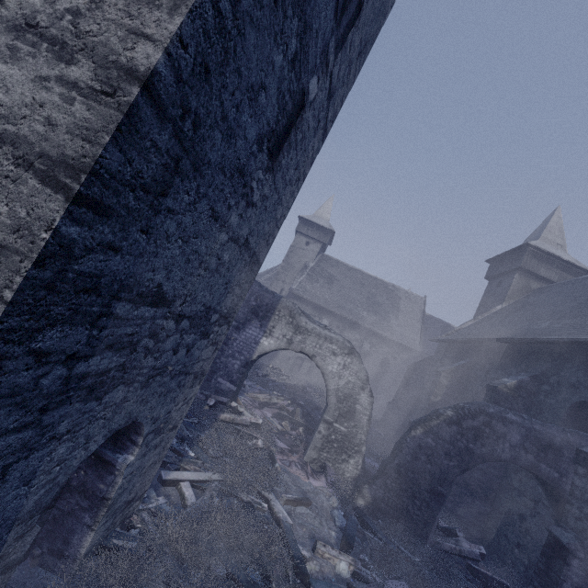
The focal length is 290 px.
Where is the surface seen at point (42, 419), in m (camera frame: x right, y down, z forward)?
(-1.44, 0.72, 1.69)

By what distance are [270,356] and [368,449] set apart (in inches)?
621

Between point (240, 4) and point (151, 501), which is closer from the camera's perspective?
point (240, 4)

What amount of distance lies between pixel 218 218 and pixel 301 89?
1.71 meters

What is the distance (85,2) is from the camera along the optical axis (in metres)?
1.43

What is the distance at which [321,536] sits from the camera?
5945 millimetres

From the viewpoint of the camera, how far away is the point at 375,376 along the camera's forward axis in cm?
2744

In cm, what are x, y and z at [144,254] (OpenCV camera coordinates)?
(-96, -26, 188)

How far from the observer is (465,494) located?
9.93 m

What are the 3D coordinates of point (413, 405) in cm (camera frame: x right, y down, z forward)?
(762, 710, 1869)

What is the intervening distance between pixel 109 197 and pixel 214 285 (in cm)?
181

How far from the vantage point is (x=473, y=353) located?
15055 millimetres

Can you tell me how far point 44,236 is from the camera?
1.25 metres

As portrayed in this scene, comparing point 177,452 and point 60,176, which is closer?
point 60,176

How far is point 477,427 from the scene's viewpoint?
756cm

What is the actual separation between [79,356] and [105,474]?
233 centimetres

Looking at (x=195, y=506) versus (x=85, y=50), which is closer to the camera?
(x=85, y=50)

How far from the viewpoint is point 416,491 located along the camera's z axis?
748 centimetres

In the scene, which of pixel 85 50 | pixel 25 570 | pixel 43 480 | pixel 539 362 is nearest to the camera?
pixel 85 50

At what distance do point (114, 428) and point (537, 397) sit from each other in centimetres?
1266

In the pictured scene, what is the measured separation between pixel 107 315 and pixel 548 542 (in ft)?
31.5

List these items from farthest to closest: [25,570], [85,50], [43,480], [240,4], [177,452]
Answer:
[177,452] → [25,570] → [43,480] → [240,4] → [85,50]

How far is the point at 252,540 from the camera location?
4684mm
